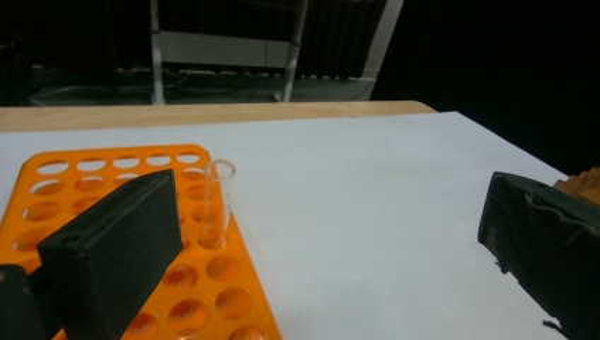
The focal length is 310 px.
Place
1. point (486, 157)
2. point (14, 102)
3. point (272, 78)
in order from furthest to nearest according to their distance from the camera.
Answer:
point (272, 78), point (14, 102), point (486, 157)

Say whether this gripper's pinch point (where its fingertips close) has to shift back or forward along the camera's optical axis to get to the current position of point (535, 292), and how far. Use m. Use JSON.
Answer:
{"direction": "back", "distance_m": 0.045}

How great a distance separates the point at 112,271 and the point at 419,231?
29.9 cm

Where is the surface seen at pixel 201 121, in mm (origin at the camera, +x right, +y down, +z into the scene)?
(-136, -68, 429)

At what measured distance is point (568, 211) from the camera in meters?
0.062

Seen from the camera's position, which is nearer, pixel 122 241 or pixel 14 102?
pixel 122 241

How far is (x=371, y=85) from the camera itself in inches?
106.89

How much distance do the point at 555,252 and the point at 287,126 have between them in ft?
1.262

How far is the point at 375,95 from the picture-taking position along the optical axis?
164.2cm

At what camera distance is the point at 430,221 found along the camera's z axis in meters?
0.328

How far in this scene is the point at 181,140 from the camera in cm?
35.0

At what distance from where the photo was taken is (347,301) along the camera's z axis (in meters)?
0.228

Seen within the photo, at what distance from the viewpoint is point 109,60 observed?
1.380m

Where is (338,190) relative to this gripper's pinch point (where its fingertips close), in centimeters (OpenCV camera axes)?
(3.3, 1.6, 22.5)

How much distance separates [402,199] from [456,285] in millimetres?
112

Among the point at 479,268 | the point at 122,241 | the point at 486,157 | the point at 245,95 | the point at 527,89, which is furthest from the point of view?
the point at 245,95

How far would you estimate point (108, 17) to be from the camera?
1.283 metres

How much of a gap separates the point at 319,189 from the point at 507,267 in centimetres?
25.9

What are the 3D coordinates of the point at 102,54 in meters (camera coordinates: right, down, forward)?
(-0.893, -0.524, 1.382)

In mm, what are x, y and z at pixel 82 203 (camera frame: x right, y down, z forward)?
(-137, 21, 193)

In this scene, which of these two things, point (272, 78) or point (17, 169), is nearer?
point (17, 169)

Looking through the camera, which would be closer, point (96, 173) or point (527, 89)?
point (96, 173)

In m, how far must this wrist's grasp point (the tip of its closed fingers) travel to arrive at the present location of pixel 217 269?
0.100

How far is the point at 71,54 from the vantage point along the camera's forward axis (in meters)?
1.462

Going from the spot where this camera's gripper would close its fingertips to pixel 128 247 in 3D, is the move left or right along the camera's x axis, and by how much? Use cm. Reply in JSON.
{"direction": "left", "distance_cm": 4.8}

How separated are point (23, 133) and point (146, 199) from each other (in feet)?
1.099

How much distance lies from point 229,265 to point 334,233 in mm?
128
